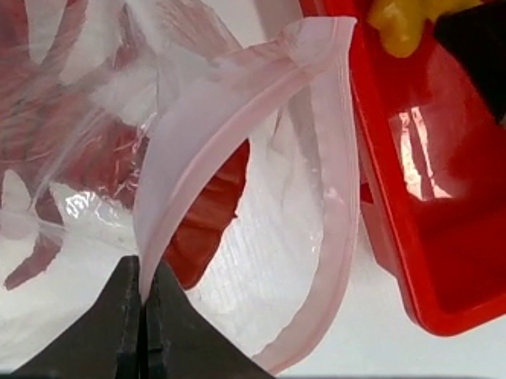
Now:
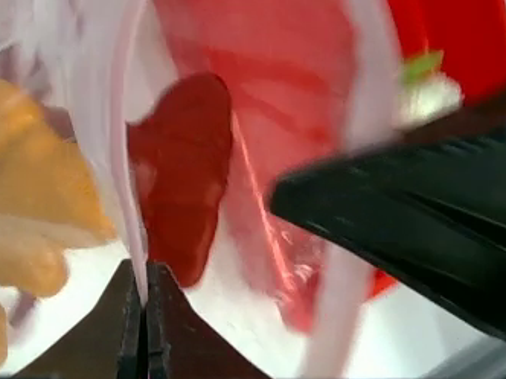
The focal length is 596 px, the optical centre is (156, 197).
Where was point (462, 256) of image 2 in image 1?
moved
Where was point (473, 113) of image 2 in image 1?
moved
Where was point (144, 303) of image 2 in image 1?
on the gripper
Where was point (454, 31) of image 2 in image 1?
out of view
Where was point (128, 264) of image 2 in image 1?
on the gripper
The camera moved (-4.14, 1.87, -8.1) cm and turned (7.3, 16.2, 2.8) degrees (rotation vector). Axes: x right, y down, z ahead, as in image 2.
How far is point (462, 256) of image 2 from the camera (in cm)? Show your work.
In image 1: it moved, so can't triangulate
Depth ≈ 17.1 cm
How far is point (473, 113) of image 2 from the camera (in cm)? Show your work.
In image 1: it moved, so can't triangulate
Depth ≈ 16.3 cm
